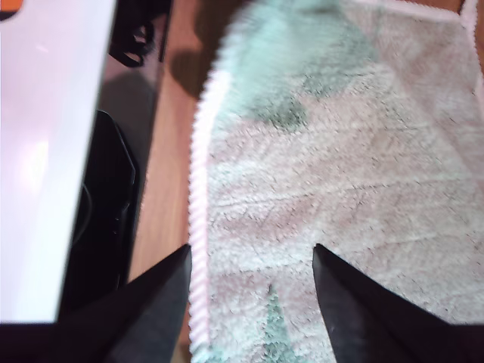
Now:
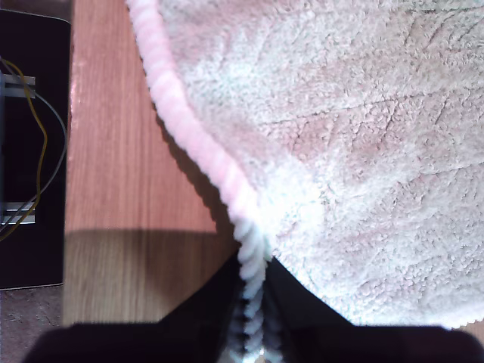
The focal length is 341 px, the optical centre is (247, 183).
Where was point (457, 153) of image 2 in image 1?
[410, 229]
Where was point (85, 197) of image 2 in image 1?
[149, 236]
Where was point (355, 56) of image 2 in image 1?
[331, 157]
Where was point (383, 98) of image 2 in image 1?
[352, 185]
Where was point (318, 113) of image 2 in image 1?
[306, 192]
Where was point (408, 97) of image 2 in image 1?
[370, 186]
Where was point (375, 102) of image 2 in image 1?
[346, 188]
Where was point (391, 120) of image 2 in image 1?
[358, 201]
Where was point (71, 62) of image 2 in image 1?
[151, 152]
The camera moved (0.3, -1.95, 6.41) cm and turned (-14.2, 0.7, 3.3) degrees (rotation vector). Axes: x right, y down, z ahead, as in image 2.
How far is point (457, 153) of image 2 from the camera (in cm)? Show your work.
Same point in image 1: (410, 229)
Lens distortion: small
Without the rotation = (410, 229) rotated by (14.2, -0.7, -3.3) degrees = (405, 135)
Disparity in x = 405 - 457 = -52 px
Pixels from centre = 405 - 247 = 158 px
Depth = (focal length * move right - pixels from centre * move ahead) / disparity = (341 * 0.3 - 158 * 6.41) / (-52) = (102.3 - 1012.78) / (-52) = -910.48 / (-52) = 17.5 cm
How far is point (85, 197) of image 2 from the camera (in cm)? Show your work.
Same point in image 1: (149, 236)
Lens distortion: small
Without the rotation = (149, 236) rotated by (14.2, -0.7, -3.3) degrees = (146, 157)
Disparity in x = 146 - 85 = 61 px
Pixels from centre = 146 - 247 = -101 px
Depth = (focal length * move right - pixels from centre * move ahead) / disparity = (341 * 0.3 - (-101) * 6.41) / 61 = (102.3 - (-647.41)) / 61 = 749.71 / 61 = 12.3 cm
